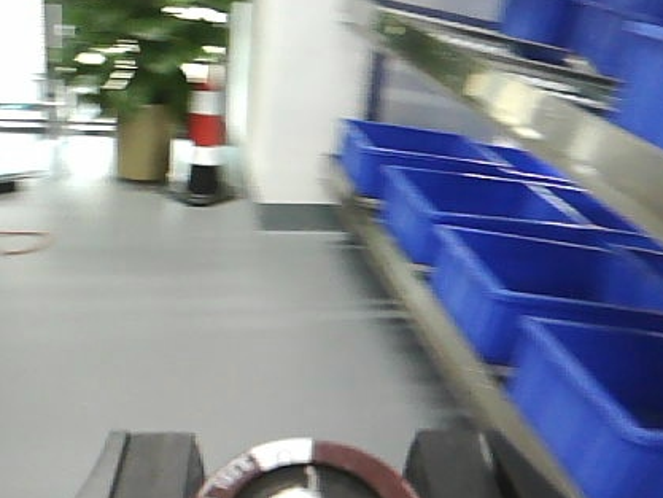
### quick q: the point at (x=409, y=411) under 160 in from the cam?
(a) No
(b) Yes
b

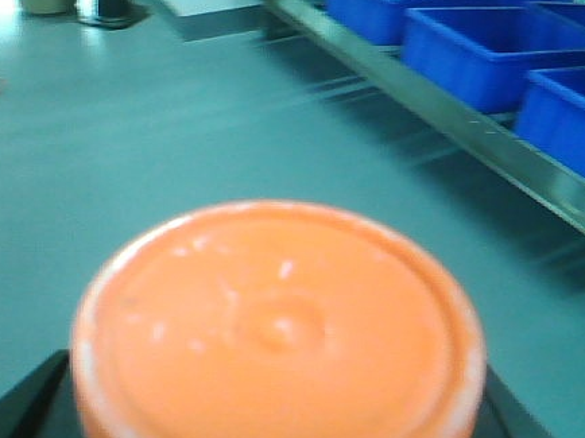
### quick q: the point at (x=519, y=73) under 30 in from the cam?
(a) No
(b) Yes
a

